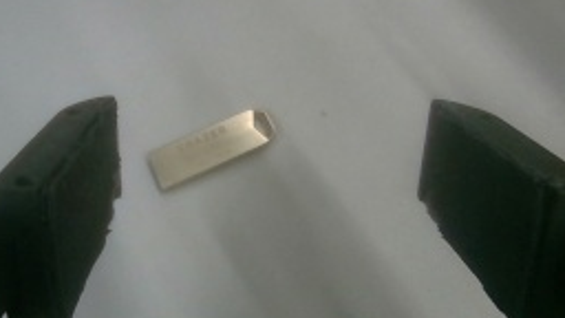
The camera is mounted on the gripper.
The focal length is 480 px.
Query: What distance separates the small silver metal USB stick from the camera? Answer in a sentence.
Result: The small silver metal USB stick has a depth from the camera of 145mm.
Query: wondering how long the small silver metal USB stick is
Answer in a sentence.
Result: Lengthwise, the small silver metal USB stick comes in at around 39mm.
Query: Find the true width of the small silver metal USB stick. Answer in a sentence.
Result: The small silver metal USB stick is approximately 12mm in width.
